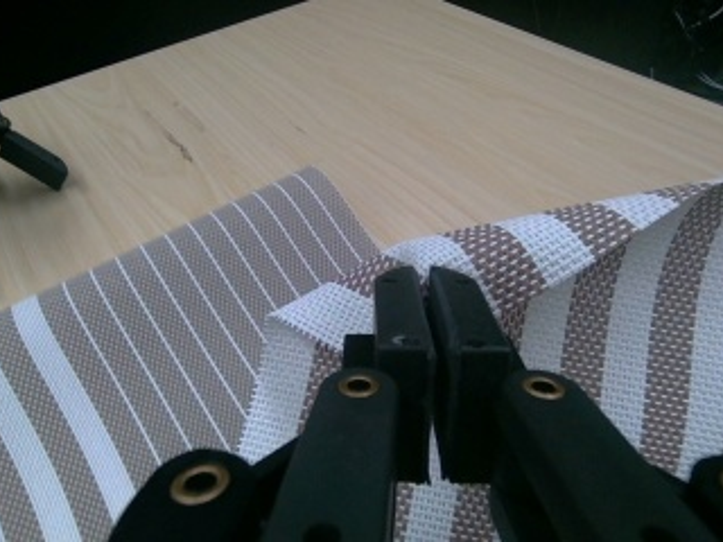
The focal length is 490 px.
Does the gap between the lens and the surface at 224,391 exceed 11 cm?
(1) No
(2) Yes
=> 2
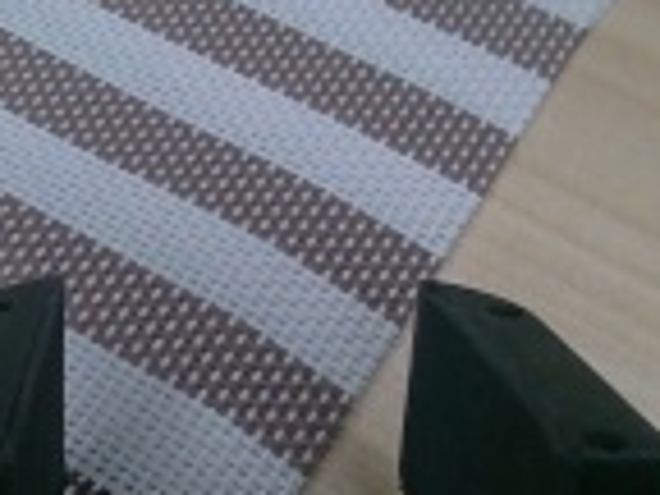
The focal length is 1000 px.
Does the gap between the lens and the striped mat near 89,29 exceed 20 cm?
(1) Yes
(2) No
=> 2
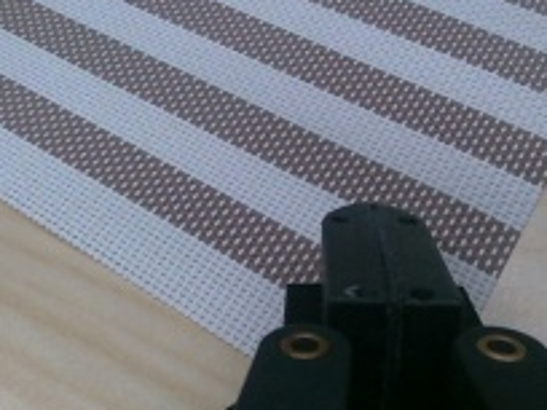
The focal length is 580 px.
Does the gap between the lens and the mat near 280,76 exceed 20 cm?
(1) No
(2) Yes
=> 1
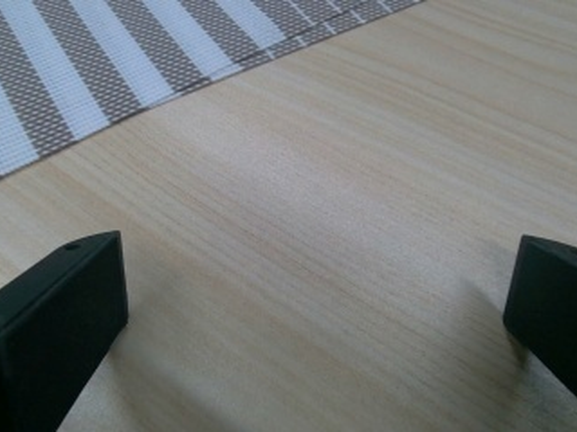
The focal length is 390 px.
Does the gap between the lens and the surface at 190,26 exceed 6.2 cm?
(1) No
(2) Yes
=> 2
